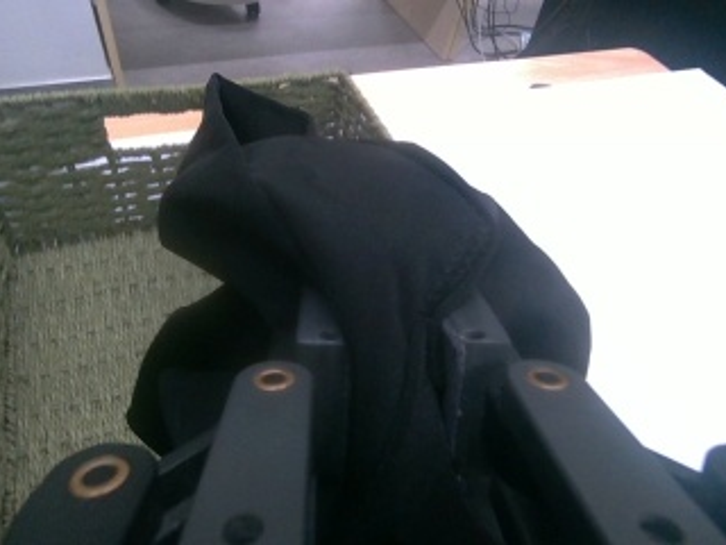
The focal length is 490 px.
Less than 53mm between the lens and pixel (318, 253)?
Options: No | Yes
No
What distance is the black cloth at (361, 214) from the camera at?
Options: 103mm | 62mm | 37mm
103mm
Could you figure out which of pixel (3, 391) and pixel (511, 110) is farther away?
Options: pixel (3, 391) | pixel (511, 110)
pixel (511, 110)
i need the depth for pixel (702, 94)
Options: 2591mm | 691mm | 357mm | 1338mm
691mm
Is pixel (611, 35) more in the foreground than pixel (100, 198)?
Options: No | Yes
No
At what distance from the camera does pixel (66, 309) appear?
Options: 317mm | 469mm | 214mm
317mm
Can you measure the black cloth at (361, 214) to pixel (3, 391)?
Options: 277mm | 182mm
277mm
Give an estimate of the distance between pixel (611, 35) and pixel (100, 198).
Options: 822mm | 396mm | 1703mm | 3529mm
1703mm
